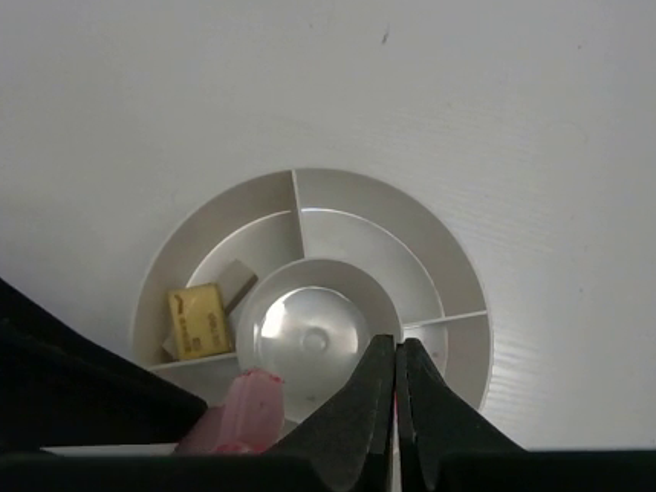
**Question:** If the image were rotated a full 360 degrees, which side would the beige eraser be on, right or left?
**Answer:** Left

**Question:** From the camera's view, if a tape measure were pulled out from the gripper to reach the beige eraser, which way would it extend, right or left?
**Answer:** Left

